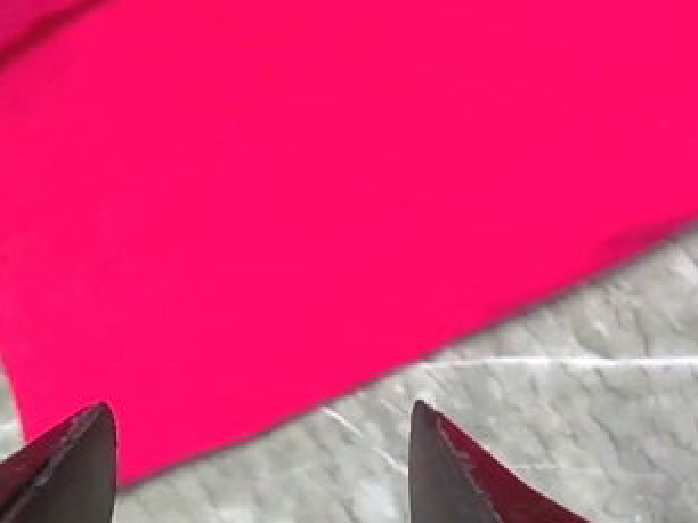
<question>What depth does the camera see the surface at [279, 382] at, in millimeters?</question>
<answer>315 millimeters</answer>
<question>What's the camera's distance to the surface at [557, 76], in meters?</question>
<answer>0.284 meters</answer>
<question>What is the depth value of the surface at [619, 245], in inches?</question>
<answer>10.9 inches</answer>
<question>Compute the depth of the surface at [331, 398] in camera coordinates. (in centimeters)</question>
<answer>31.0 centimeters</answer>
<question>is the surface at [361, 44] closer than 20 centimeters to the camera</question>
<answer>no</answer>
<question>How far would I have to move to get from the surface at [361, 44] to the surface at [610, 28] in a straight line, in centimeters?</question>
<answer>7.9 centimeters</answer>
